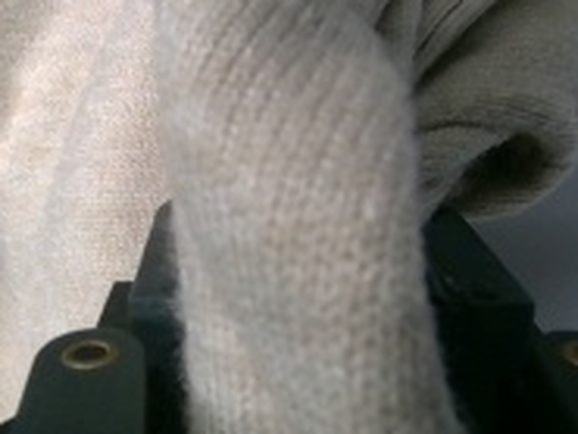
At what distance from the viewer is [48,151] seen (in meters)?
0.152

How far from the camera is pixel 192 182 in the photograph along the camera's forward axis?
68mm

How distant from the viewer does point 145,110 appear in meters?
0.116

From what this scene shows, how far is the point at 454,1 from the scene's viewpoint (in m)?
0.088

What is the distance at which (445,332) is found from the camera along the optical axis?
0.074 m

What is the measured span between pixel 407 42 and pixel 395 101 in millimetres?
19

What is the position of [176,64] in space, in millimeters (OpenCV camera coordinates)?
(-11, -15, 67)

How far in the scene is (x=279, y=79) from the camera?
65 mm

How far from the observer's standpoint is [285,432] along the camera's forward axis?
66mm

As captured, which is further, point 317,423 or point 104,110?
point 104,110

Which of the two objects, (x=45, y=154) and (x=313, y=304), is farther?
(x=45, y=154)

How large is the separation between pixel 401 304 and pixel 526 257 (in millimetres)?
170

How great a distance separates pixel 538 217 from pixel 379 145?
172 mm

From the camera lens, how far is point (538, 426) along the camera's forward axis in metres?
0.071

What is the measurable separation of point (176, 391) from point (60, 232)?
64 millimetres

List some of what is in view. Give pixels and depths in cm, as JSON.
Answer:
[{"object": "sweater", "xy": [295, 285], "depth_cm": 6.4}]

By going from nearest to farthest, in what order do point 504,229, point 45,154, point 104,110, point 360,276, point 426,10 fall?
1. point 360,276
2. point 426,10
3. point 104,110
4. point 45,154
5. point 504,229

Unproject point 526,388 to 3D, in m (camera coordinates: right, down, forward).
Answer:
(0.025, 0.018, 0.075)
